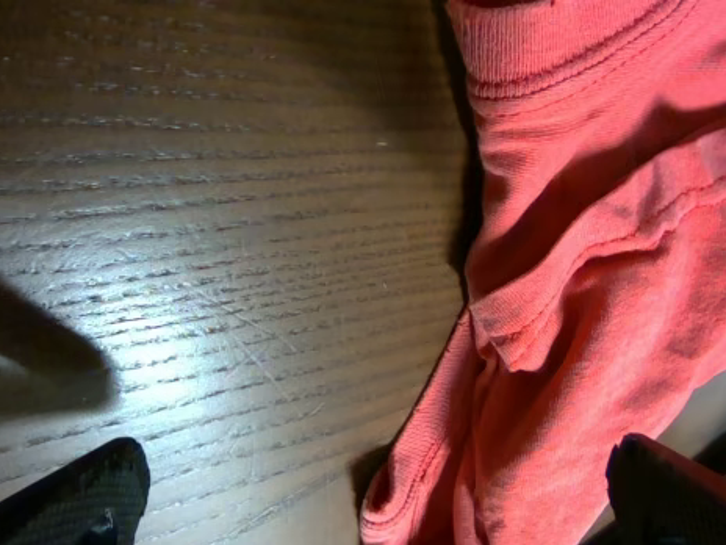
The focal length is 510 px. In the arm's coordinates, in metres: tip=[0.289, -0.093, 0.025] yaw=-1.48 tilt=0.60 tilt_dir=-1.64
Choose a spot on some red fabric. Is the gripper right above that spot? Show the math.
Red fabric: at (676, 111)
Where the gripper would land: (285, 352)
Gap right in the picture ≈ 0.107 m
Gap up in the picture ≈ 0.049 m
Picture right, in the arm's axes = (cos(yaw), sin(yaw)) = (cos(-1.48), sin(-1.48)) = (0.091, -0.996)
Picture up, in the arm's axes = (-sin(yaw), cos(yaw)) = (0.996, 0.091)
Move = gap right × picture right + gap up × picture up = 0.107 × (0.091, -0.996) + 0.049 × (0.996, 0.091) = (0.059, -0.102) m
Goal = tip + move = (0.289, -0.093) + (0.059, -0.102) = (0.348, -0.195) m
Distance to move = √(0.059² + (-0.102)²) = 0.118 m
Lined up (within 0.02 m)? 0.118 ≥ 0.02, so no
